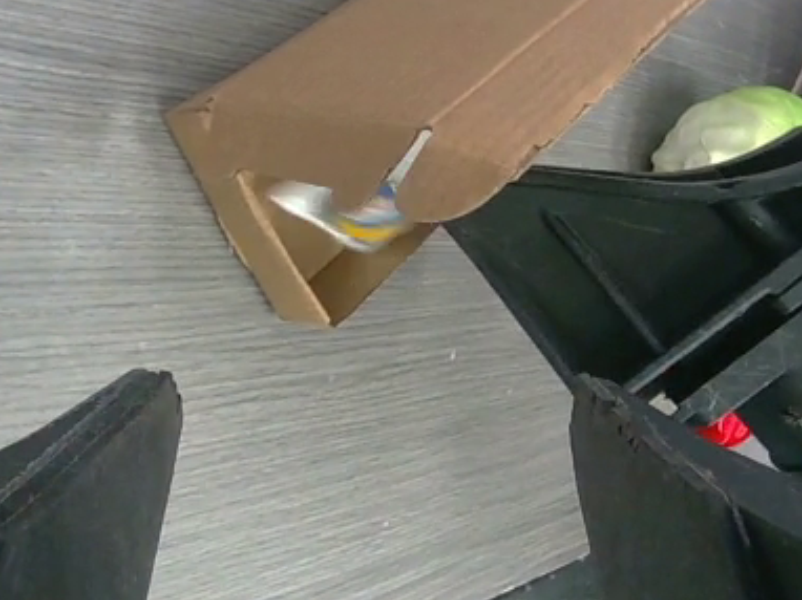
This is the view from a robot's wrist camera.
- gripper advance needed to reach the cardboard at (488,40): 103 millimetres.
